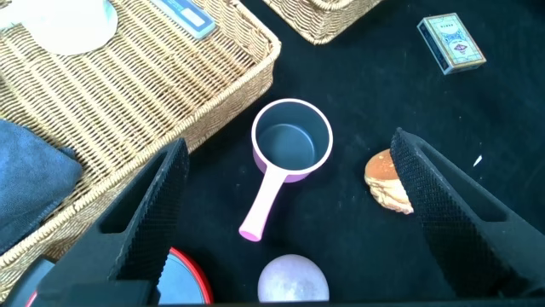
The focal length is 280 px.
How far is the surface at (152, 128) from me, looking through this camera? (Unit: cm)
32.4 centimetres

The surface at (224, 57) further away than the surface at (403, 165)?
Yes

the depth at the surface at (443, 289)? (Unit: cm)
30.0 centimetres

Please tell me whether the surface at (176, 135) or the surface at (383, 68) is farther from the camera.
The surface at (383, 68)

